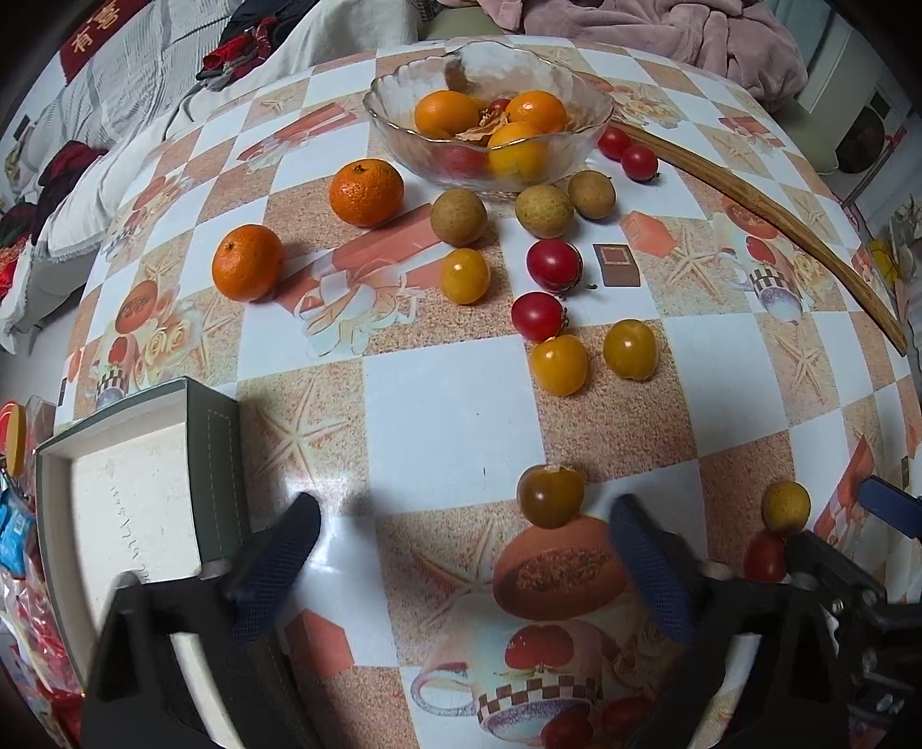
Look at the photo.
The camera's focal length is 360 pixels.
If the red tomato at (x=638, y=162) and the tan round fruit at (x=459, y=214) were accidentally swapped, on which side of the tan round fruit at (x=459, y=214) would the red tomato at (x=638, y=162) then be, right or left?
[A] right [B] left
[B]
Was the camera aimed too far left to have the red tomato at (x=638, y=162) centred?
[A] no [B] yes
[B]
